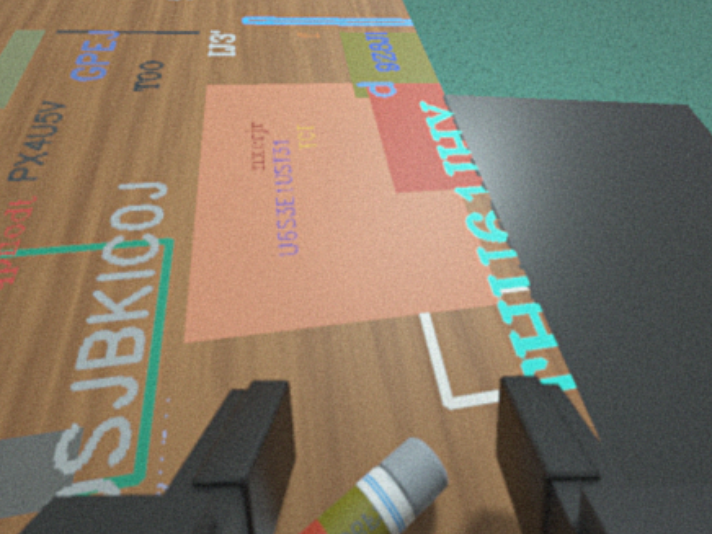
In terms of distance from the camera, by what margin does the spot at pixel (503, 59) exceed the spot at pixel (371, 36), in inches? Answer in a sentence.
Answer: The spot at pixel (503, 59) is farther from the camera than the spot at pixel (371, 36) by 70.4 inches.
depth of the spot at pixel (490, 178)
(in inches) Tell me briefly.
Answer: The spot at pixel (490, 178) sits 6.8 inches from the camera.
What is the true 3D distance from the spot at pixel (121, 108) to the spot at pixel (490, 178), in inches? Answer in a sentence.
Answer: distance from the spot at pixel (121, 108) to the spot at pixel (490, 178) is roughly 6.1 inches
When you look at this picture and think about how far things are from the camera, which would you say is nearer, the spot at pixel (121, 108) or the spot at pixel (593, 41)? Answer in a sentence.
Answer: For the spot at pixel (121, 108) versus the spot at pixel (593, 41), closer to the camera is the spot at pixel (121, 108).
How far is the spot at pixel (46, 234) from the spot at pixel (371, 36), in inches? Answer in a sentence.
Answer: The distance separating the spot at pixel (46, 234) and the spot at pixel (371, 36) is roughly 7.1 inches.
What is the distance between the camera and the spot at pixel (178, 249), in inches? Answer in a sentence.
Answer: The distance between the lens and the spot at pixel (178, 249) is 5.8 inches.
